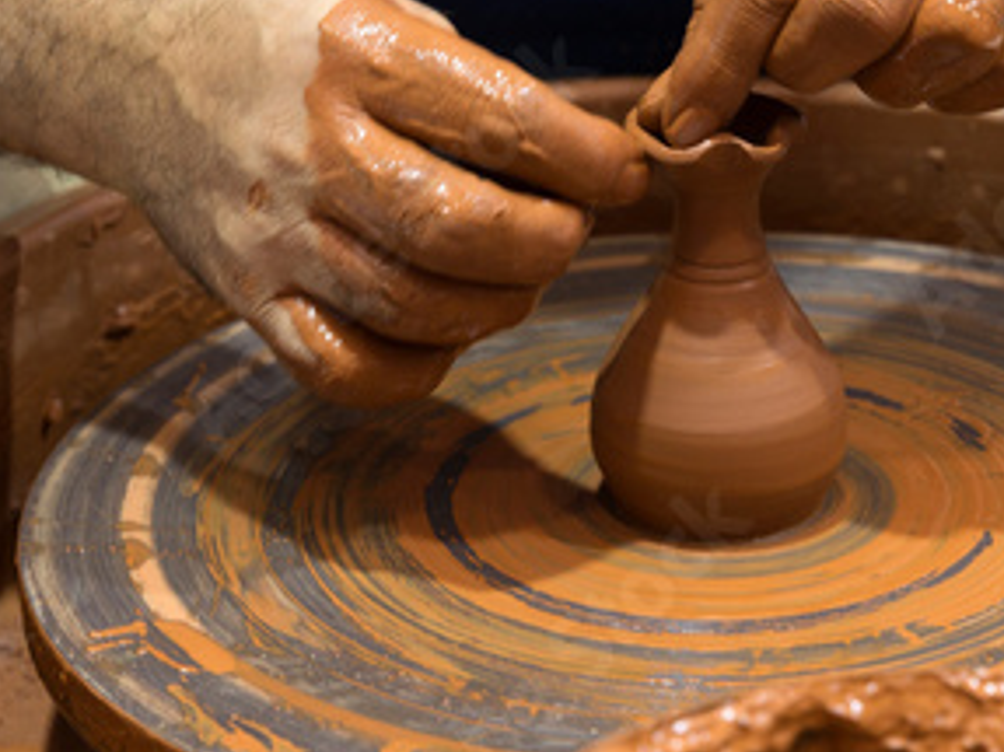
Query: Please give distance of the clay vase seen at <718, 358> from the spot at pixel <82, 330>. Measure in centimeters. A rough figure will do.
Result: 21
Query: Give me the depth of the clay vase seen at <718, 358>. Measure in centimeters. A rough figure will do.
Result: 66
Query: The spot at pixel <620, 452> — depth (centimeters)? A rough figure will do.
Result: 67
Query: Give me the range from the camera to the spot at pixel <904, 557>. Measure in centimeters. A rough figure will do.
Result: 65
